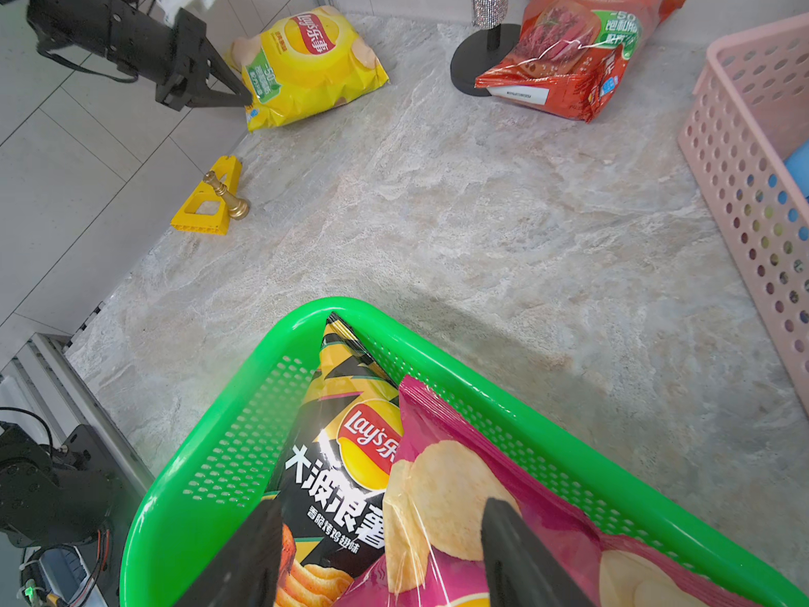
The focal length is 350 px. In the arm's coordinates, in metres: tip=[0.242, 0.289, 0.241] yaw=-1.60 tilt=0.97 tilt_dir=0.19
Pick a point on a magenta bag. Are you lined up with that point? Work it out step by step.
Magenta bag: at (443, 483)
Spot straight below the gripper: (435, 511)
Offset right in the image ≈ 0.004 m
Offset up in the image ≈ 0.011 m
Image right, in the arm's axes = (cos(yaw), sin(yaw)) = (cos(-1.60), sin(-1.60)) = (-0.029, -1.000)
Image up, in the arm's axes = (-sin(yaw), cos(yaw)) = (1.000, -0.029)
Move = offset right × image right + offset up × image up = 0.004 × (-0.029, -1.000) + 0.011 × (1.000, -0.029) = (0.011, -0.004) m
Target = tip + move = (0.242, 0.289) + (0.011, -0.004) = (0.253, 0.285) m
Length of the move = √(0.011² + (-0.004)²) = 0.012 m
Lined up (within 0.02 m)? 0.012 < 0.02, so yes
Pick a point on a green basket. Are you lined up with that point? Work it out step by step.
Green basket: at (208, 488)
Spot straight below the gripper: (435, 511)
Offset right in the image ≈ -0.201 m
Offset up in the image ≈ 0.013 m
Image right, in the arm's axes = (cos(yaw), sin(yaw)) = (cos(-1.60), sin(-1.60)) = (-0.029, -1.000)
Image up, in the arm's axes = (-sin(yaw), cos(yaw)) = (1.000, -0.029)
Move = offset right × image right + offset up × image up = -0.201 × (-0.029, -1.000) + 0.013 × (1.000, -0.029) = (0.019, 0.201) m
Target = tip + move = (0.242, 0.289) + (0.019, 0.201) = (0.261, 0.490) m
Length of the move = √(0.019² + 0.201²) = 0.202 m
Lined up (within 0.02 m)? 0.202 ≥ 0.02, so no
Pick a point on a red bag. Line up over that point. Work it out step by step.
Red bag: at (588, 26)
Spot straight below the gripper: (435, 511)
Offset right in the image ≈ 0.164 m
Offset up in the image ≈ 0.388 m
Image right, in the arm's axes = (cos(yaw), sin(yaw)) = (cos(-1.60), sin(-1.60)) = (-0.029, -1.000)
Image up, in the arm's axes = (-sin(yaw), cos(yaw)) = (1.000, -0.029)
Move = offset right × image right + offset up × image up = 0.164 × (-0.029, -1.000) + 0.388 × (1.000, -0.029) = (0.383, -0.175) m
Target = tip + move = (0.242, 0.289) + (0.383, -0.175) = (0.625, 0.114) m
Length of the move = √(0.383² + (-0.175)²) = 0.421 m
Lined up before moving (within 0.02 m)? 0.421 ≥ 0.02, so no
